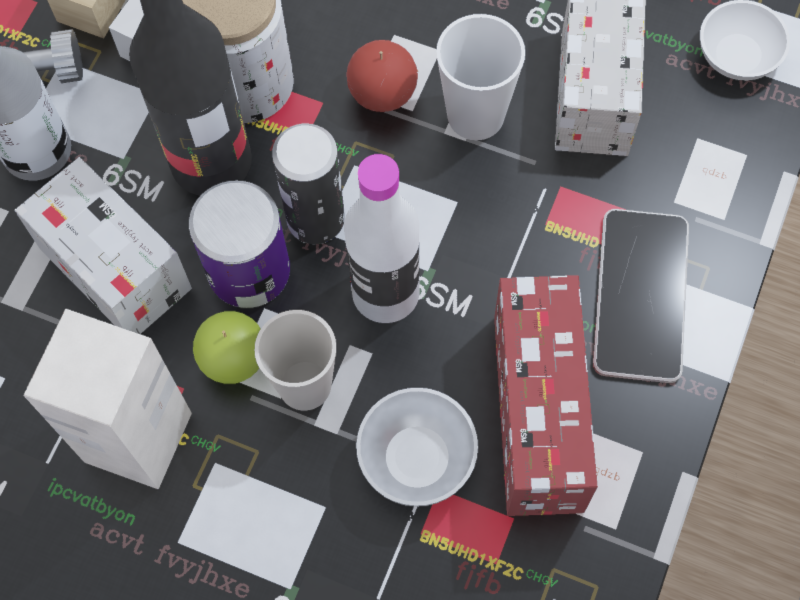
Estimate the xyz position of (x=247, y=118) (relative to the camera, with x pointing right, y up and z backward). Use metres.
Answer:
(-0.141, 0.168, -1.242)

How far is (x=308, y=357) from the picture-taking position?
1155 mm

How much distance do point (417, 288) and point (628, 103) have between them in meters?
0.244

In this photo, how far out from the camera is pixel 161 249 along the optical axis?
44.08 inches

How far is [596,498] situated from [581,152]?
1.066 ft

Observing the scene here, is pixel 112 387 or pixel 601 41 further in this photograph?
pixel 601 41

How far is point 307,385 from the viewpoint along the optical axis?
1.062 metres

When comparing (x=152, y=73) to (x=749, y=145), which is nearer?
(x=152, y=73)

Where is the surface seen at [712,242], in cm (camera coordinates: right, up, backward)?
(28.1, 5.2, -120.4)

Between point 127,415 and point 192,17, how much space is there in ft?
1.011

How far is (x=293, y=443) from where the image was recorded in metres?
1.141

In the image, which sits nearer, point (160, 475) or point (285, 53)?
point (160, 475)

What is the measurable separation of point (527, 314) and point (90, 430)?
354mm

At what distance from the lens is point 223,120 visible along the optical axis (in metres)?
1.125

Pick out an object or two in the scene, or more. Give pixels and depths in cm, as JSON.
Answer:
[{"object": "bowl", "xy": [417, 446], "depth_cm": 113.4}, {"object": "box", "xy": [105, 247], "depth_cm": 112.1}]

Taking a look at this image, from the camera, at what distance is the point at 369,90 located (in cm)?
121.2

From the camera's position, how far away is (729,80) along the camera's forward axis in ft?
4.152

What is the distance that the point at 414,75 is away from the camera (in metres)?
1.223
